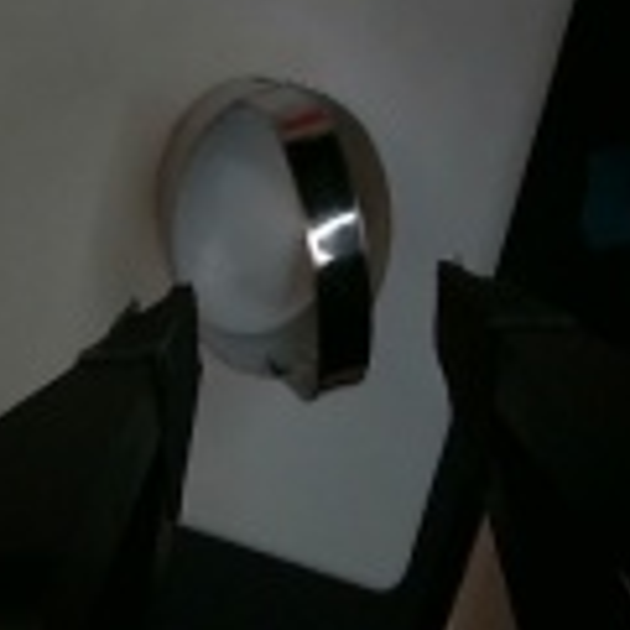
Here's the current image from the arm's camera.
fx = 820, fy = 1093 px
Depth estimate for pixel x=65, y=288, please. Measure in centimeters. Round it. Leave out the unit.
22
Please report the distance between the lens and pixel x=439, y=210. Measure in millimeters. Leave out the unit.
253
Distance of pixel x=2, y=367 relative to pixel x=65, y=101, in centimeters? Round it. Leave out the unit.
6
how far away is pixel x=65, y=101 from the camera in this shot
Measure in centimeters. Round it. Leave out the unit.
21
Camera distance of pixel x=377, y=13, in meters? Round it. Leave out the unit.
0.24
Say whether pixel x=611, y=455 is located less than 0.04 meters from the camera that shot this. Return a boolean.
false
